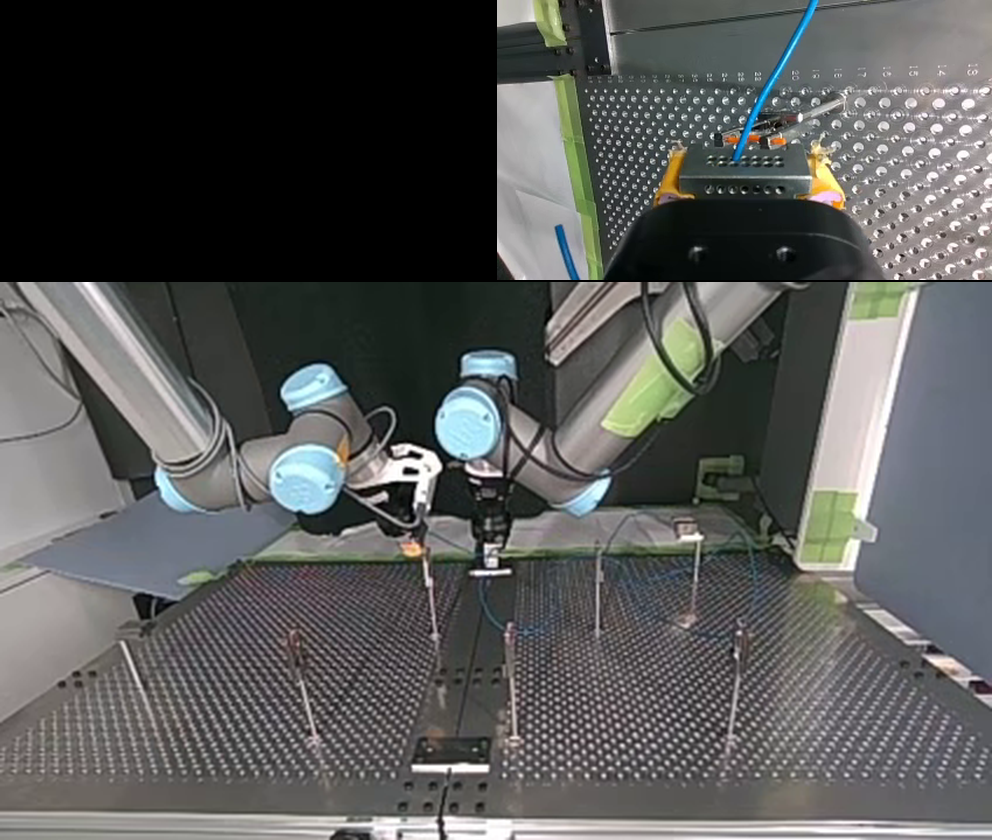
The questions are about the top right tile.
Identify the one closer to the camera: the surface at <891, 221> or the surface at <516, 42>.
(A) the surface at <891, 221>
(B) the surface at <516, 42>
A
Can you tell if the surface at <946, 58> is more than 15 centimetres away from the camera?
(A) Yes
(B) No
A
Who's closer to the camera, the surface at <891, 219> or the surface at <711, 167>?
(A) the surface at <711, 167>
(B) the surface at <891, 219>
A
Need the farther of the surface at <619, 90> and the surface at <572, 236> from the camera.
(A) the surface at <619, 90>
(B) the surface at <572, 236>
B
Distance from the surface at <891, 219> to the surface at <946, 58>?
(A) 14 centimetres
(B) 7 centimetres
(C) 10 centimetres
A
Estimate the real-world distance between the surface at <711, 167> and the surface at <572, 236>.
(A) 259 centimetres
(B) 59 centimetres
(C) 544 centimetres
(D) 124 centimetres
B
